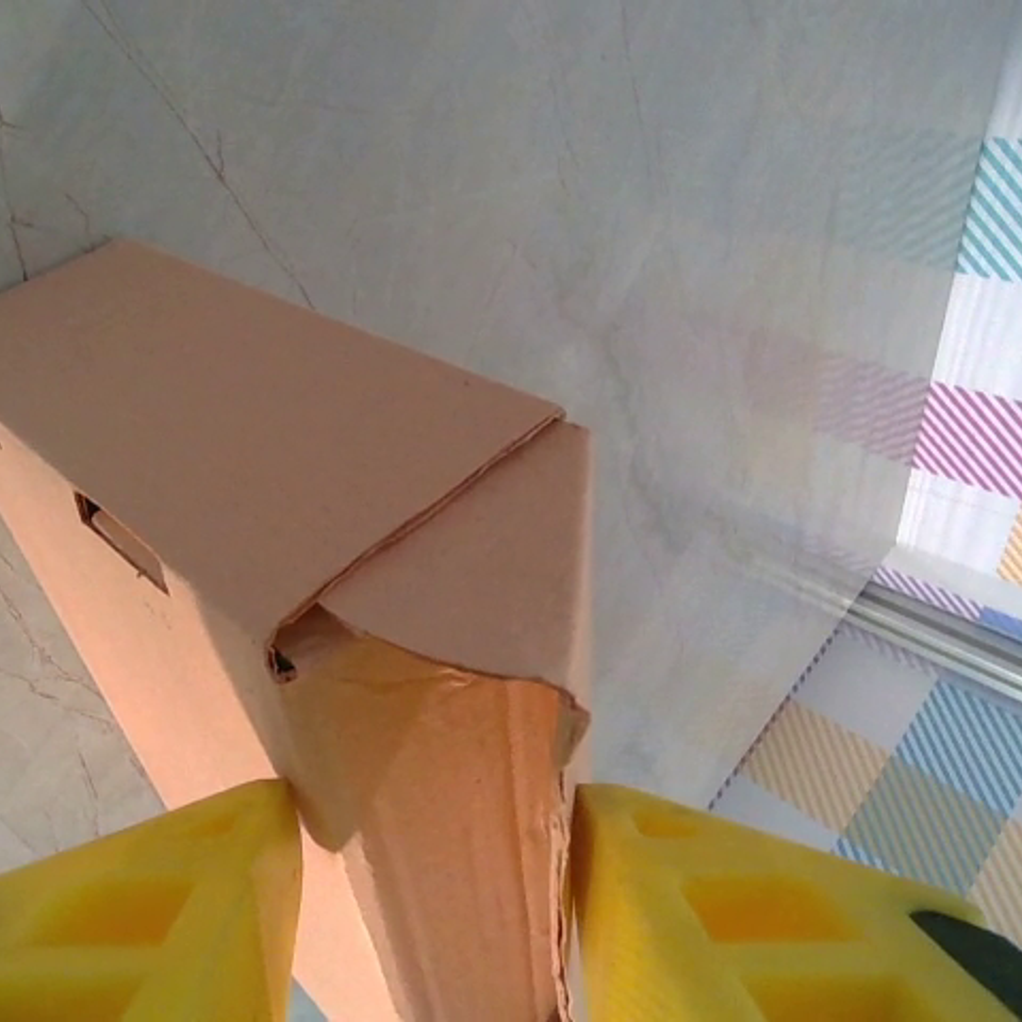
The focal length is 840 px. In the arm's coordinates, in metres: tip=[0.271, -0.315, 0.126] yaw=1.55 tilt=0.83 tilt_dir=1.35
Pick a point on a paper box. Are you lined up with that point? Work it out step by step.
Paper box: at (303, 537)
Where the gripper would land, going straight down: (433, 830)
Error right in the picture ~ -0.002 m
Error up in the picture ~ 0.034 m
Picture right, in the arm's axes = (cos(yaw), sin(yaw)) = (cos(1.55), sin(1.55)) = (0.021, 1.000)
Picture up, in the arm's axes = (-sin(yaw), cos(yaw)) = (-1.000, 0.021)
Move = error right * picture right + error up * picture up = -0.002 * (0.021, 1.000) + 0.034 * (-1.000, 0.021) = (-0.034, -0.001) m
Goal = tip + move = (0.271, -0.315) + (-0.034, -0.001) = (0.237, -0.316) m
Length of the move = sqrt((-0.034)**2 + (-0.001)**2) = 0.034 m
Lined up (within 0.02 m)? 0.034 >= 0.02, so no
